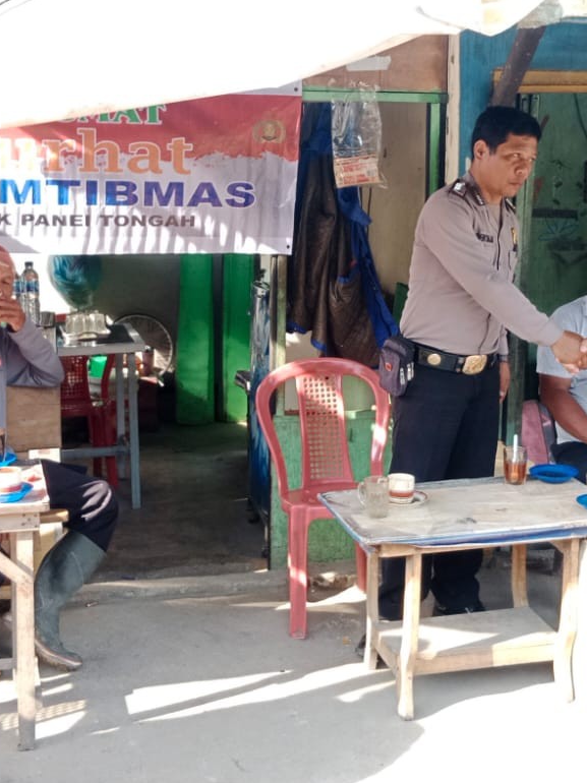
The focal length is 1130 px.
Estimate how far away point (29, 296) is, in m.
6.480
